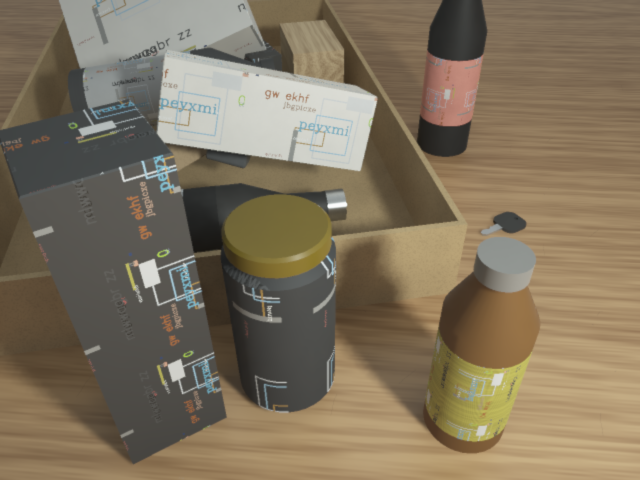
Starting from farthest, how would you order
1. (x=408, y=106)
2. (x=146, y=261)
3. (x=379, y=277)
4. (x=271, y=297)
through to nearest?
1. (x=408, y=106)
2. (x=379, y=277)
3. (x=271, y=297)
4. (x=146, y=261)

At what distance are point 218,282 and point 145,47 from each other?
357 mm

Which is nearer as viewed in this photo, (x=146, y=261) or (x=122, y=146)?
(x=122, y=146)

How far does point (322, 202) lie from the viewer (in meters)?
0.52

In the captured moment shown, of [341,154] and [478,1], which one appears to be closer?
[341,154]

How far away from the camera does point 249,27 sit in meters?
0.63

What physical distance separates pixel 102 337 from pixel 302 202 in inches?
5.37

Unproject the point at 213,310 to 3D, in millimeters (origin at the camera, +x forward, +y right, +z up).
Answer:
(448, -85, -56)

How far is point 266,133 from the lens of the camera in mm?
495

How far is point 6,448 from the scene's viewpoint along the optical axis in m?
0.38

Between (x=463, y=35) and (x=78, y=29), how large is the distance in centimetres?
44.6

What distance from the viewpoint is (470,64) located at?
1.934ft

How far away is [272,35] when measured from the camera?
913mm

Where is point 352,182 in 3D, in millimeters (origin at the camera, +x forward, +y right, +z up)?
(614, 35, 63)

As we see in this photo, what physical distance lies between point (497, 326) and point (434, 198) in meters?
0.21

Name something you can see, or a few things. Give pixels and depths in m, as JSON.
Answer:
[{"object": "box", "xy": [263, 112], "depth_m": 0.488}, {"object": "jar", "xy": [281, 299], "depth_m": 0.319}]

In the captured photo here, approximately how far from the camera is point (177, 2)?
2.133 feet

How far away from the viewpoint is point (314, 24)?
29.78 inches
